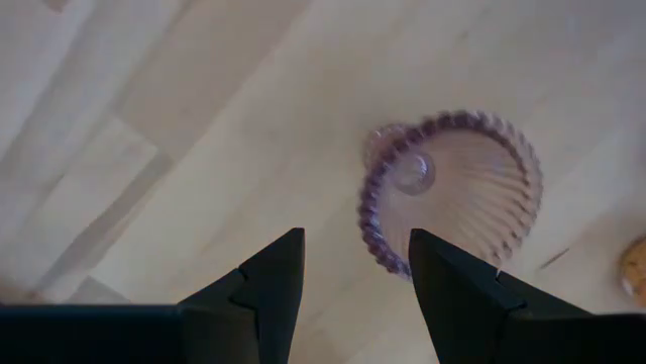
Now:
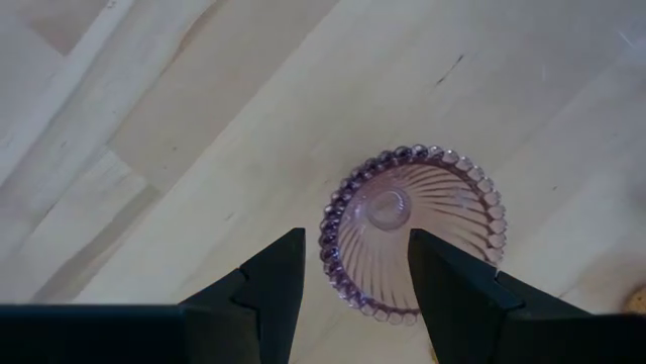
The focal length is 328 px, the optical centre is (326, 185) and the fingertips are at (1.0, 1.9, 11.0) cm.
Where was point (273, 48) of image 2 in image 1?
out of view
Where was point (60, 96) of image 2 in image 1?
[58, 59]
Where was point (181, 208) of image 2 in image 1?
[196, 176]
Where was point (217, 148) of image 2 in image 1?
[230, 111]
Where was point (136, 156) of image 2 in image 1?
[145, 122]
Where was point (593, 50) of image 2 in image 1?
out of view
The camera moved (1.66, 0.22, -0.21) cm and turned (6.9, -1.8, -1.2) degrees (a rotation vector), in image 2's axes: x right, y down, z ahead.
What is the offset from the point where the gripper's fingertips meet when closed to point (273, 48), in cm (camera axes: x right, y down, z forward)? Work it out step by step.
Match in image 1: out of view, so can't triangulate
Depth by eye ≈ 18.8 cm
Right of the camera = (x - centre x) * depth / focal length = (273 - 326) * 18.8 / 328 = -3.0 cm
Down from the camera = (y - centre y) * depth / focal length = (48 - 185) * 18.8 / 328 = -7.9 cm
From the fingertips = (right, down, depth) - fingertips = (-3.0, -7.9, 18.8) - (1.0, 1.9, 11.0) = (-4.0, -9.8, 7.8) cm
Between the fingers? no
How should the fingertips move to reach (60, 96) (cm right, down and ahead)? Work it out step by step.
Match in image 1: (58, 59)
Lens distortion: small
Corrected for the turn = (58, 59) rotated by (-6.9, 1.8, 1.2) degrees = (86, 100)
Disparity in x = 86 - 60 = 26 px
Pixels from centre = 86 - 326 = -240 px
Depth = (focal length * move right - pixels from centre * move ahead) / disparity = (328 * 1.66 - (-240) * (-0.21)) / 26 = (544.48 - 50.4) / 26 = 494.08 / 26 = 19.0 cm
Right of the camera ≈ -15.6 cm
Down from the camera ≈ -5.2 cm
From the fingertips = (right, down, depth) - fingertips = (-15.6, -5.2, 19.0) - (1.0, 1.9, 11.0) = (-16.6, -7.1, 8.0) cm
Between the fingers? no
